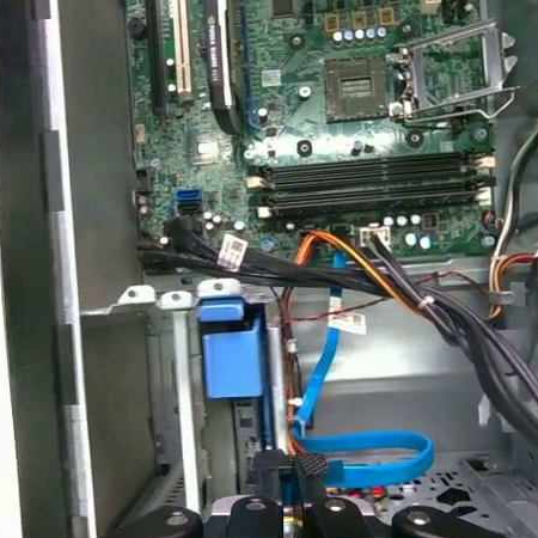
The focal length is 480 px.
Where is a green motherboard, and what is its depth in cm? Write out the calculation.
Location: (274, 134)
Opposite edges: (133, 129), (489, 129)
Size in the image = 489 - 133 = 356 px
Real size ≈ 24.6 cm
Depth = focal length * real size / size in the image = 480 * 24.6 / 356 = 33.2 cm
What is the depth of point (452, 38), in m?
0.31
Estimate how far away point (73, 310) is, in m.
0.19
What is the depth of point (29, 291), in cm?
18.1
